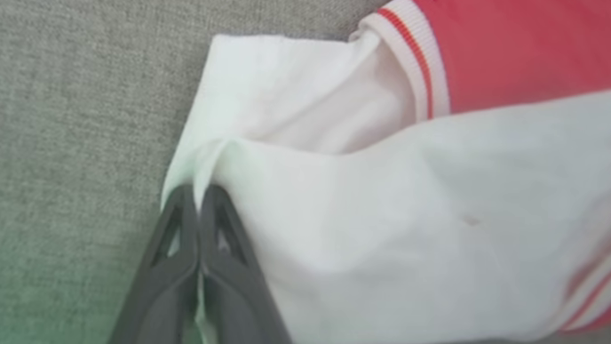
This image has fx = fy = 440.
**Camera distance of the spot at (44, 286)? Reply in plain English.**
The depth of the spot at (44, 286) is 8.3 cm.

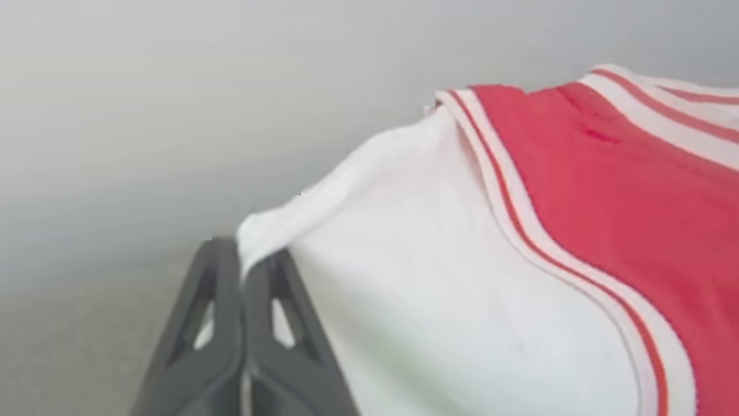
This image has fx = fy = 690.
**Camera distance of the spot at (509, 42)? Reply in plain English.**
The depth of the spot at (509, 42) is 55.0 cm.

